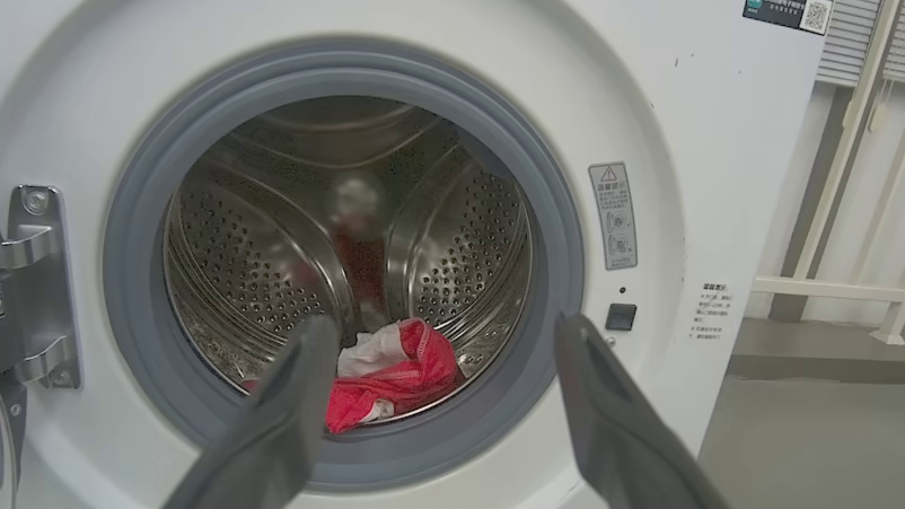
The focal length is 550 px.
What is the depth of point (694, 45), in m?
0.363
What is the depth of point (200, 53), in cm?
34.9
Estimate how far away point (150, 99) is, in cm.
35.6
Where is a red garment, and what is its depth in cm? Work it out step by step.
Position in the image: (414, 382)
Edge pixels: (339, 432), (445, 338)
Apparent span = √((445 − 339)² + (432 − 338)²) = 142 px
Actual span ≈ 13.5 cm
Distance = focal length × actual span ÷ apparent span = 550 × 13.5 ÷ 142 = 52.3 cm
